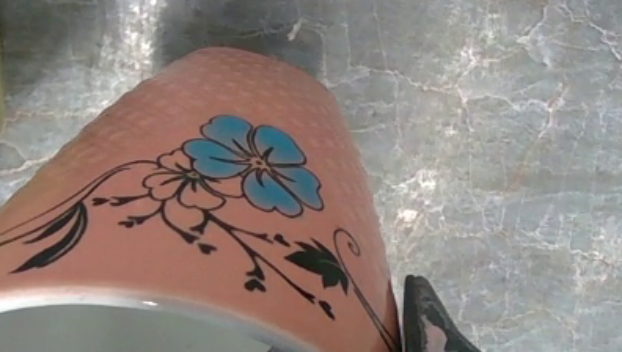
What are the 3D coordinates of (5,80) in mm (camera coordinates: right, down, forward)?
(-86, -27, 205)

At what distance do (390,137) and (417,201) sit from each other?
0.026m

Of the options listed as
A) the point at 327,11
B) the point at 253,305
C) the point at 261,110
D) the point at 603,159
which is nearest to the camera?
the point at 253,305

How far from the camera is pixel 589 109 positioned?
21.0cm

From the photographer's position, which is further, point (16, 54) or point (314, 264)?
point (16, 54)

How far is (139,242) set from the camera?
0.092 metres

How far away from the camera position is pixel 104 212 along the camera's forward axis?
3.82 inches

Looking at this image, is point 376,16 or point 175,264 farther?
point 376,16

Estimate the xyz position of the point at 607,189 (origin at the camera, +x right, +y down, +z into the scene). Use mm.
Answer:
(102, 4, 224)

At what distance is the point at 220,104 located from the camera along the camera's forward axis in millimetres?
129

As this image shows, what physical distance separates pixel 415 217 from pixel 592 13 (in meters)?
0.085

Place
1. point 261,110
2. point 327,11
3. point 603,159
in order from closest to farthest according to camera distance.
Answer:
point 261,110
point 327,11
point 603,159

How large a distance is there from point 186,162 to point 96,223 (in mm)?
19

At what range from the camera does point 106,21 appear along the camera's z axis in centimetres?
19.7

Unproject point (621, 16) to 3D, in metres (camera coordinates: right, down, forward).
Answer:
(0.093, -0.048, 0.197)

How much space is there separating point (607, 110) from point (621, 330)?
0.097 m

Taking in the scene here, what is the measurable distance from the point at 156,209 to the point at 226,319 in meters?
0.021

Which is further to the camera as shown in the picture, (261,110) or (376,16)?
(376,16)

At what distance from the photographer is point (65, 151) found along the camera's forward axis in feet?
0.398

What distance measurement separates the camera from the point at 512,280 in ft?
0.792

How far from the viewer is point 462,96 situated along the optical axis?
0.208 metres

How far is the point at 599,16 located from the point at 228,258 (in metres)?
0.155

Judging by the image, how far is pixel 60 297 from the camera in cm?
8.5
